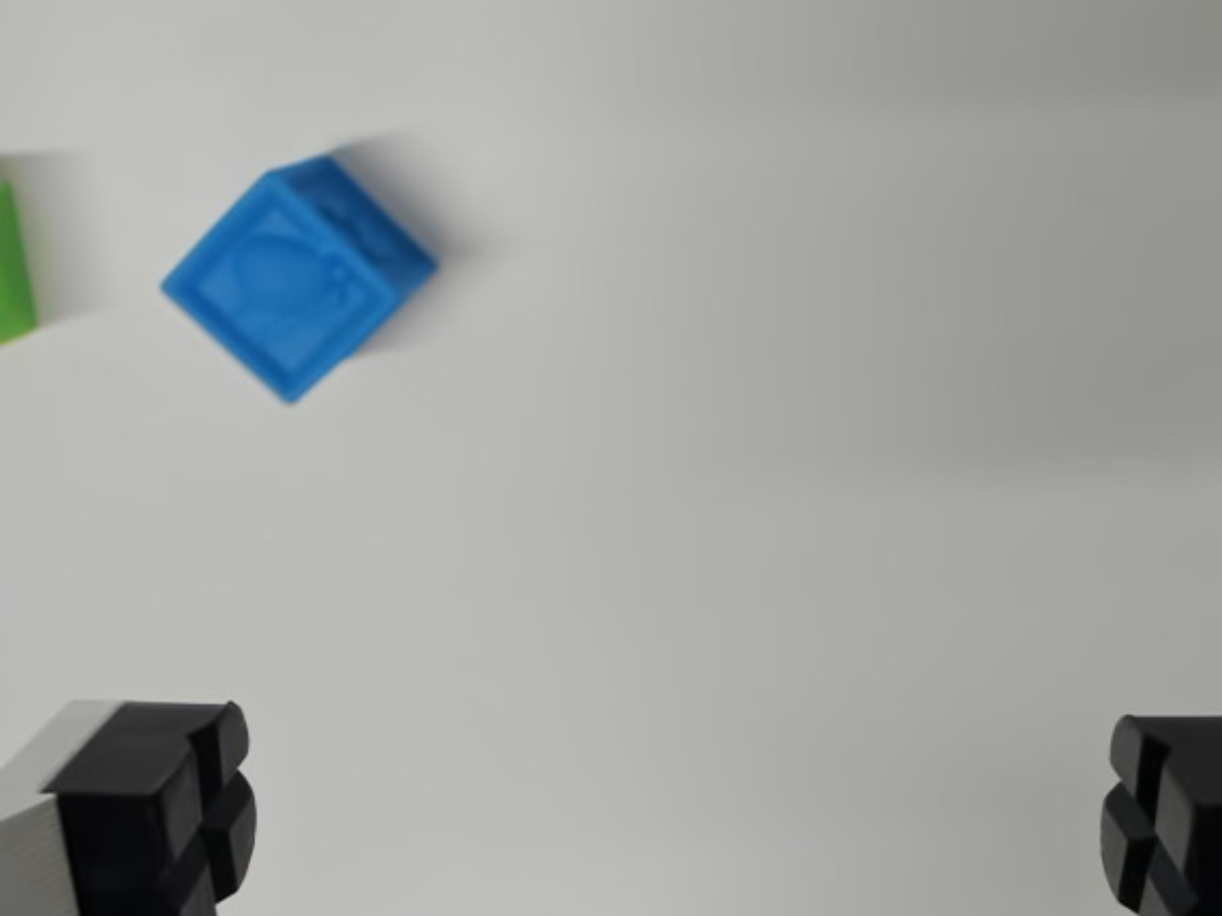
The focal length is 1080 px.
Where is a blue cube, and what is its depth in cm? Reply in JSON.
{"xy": [307, 266], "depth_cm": 33.9}
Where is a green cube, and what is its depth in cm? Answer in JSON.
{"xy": [16, 298], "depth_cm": 38.8}
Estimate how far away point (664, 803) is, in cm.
46.5
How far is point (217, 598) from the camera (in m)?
0.44
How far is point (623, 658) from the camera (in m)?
0.44
